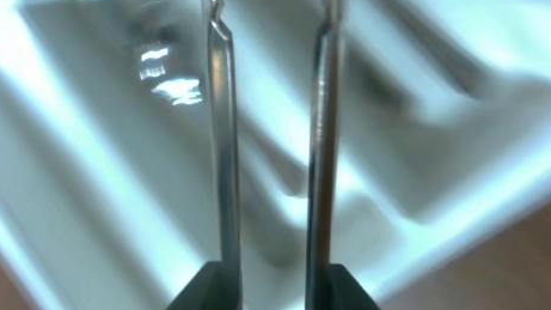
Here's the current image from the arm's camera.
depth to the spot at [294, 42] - 0.235 meters
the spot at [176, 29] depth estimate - 0.251 meters
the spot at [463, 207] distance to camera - 0.179 meters
